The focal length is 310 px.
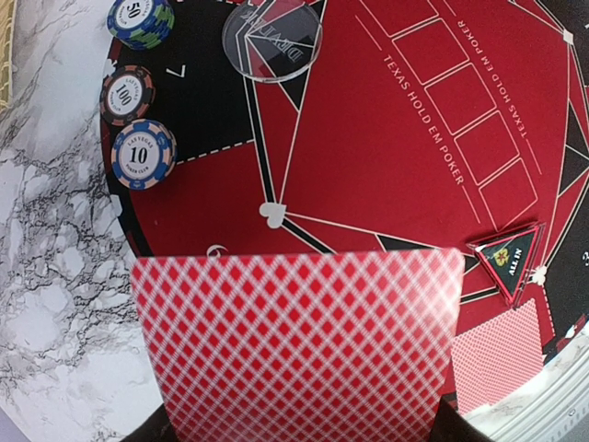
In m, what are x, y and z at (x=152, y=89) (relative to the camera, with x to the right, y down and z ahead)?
(-0.090, -0.084, 0.162)

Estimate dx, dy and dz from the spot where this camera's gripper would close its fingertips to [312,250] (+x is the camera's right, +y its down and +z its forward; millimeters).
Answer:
(6, -39, 95)

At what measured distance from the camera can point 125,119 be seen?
16.4 centimetres

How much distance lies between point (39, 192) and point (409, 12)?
30.0 centimetres

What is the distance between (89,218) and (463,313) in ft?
0.898

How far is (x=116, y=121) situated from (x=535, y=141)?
28.7 centimetres

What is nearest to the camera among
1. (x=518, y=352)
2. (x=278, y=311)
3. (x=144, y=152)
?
(x=278, y=311)

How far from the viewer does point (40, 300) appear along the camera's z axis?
195mm

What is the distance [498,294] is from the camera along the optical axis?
7.62 inches

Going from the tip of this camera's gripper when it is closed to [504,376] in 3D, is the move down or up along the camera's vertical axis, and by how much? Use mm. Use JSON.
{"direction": "down", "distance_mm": 74}

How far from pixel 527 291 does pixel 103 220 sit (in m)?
0.318

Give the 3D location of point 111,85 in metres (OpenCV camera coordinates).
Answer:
(-0.121, -0.091, 0.160)

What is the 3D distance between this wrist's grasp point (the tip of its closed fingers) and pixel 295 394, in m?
0.041

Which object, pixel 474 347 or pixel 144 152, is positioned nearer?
pixel 144 152

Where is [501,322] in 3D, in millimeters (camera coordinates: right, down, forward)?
(154, 73, 197)

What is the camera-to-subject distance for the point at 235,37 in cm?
16.1

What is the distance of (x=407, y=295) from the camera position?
0.171ft

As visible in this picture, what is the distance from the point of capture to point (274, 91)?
17.3cm

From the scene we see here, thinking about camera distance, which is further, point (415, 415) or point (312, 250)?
point (312, 250)

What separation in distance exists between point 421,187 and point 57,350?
1.052 ft

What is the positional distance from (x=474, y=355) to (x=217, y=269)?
230 millimetres

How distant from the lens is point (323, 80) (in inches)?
6.78

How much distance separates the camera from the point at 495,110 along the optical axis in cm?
17.4

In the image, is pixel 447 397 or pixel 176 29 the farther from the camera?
pixel 447 397

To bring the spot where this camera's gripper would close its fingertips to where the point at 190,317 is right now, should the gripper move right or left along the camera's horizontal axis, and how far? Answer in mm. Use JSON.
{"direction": "left", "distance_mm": 21}

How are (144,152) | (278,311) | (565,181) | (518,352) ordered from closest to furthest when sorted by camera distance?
(278,311)
(144,152)
(565,181)
(518,352)

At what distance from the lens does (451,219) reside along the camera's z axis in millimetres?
185
